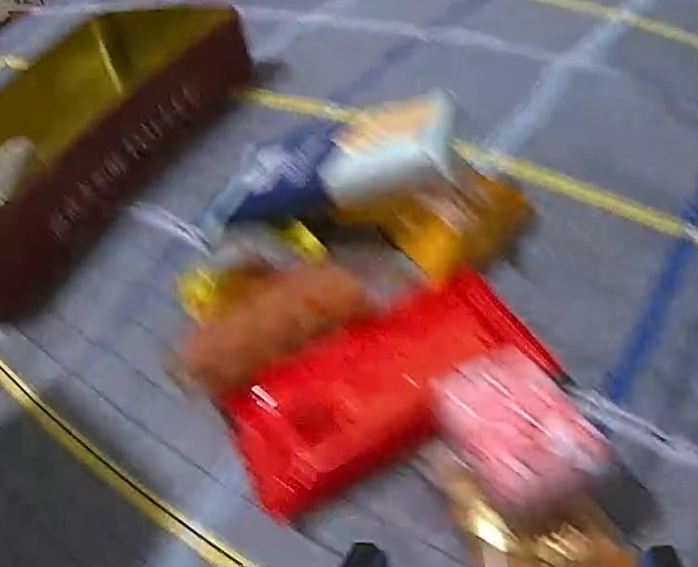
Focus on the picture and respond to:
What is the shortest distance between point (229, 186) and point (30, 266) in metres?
0.114

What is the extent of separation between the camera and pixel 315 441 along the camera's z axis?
19.5 centimetres

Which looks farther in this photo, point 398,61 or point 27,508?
point 398,61

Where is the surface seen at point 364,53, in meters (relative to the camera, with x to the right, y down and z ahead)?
(0.003, -0.155, 0.387)

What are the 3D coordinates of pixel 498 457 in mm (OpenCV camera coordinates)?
(38, 45, 147)

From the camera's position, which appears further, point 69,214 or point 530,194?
point 69,214

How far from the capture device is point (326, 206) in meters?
0.247

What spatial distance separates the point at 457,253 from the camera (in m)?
0.232

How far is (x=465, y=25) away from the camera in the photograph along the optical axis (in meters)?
0.398

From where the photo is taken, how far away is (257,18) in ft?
1.526

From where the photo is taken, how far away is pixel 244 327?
0.218 metres

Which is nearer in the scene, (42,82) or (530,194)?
(530,194)

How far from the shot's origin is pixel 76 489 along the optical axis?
21.5 centimetres

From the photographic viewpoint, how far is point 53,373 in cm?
25.6

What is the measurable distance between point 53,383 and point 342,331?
0.142 meters

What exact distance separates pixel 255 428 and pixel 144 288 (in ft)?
0.360

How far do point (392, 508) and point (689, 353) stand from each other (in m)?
0.127

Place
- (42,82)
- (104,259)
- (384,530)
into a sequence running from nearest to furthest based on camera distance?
(384,530)
(104,259)
(42,82)

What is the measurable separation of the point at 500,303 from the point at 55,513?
19.5cm

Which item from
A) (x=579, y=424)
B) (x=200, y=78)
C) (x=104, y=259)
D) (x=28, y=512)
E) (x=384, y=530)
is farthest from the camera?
(x=200, y=78)

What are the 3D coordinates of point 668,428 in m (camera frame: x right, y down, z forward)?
(0.110, 0.049, 0.183)

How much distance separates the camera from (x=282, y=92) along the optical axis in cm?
36.9

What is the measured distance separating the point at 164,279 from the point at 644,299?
0.213 meters
